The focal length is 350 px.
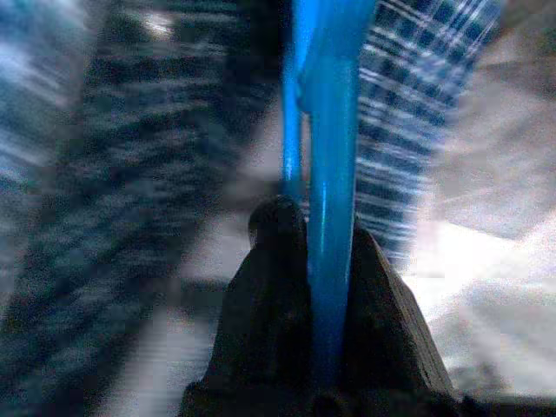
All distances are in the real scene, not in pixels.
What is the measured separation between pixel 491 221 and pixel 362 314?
84.9 cm

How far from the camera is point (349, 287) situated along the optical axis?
6.4 centimetres

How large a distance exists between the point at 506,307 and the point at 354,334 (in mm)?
796

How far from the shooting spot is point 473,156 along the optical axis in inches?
33.97

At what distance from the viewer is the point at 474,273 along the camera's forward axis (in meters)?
0.759

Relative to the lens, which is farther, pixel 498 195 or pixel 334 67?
pixel 498 195

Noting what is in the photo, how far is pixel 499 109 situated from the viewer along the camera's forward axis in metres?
0.866

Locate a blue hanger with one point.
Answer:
[327,173]

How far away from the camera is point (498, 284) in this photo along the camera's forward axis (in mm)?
722

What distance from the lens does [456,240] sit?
812mm

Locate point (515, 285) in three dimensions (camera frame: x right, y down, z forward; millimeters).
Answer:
(472, 161, 702)

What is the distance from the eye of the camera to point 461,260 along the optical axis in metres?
0.788

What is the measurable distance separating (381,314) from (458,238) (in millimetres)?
851

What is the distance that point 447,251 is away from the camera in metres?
0.816

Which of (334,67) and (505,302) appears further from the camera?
(505,302)

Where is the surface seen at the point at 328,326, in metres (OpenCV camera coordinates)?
(0.009, 0.021, 0.062)

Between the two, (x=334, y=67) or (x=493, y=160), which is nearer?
(x=334, y=67)
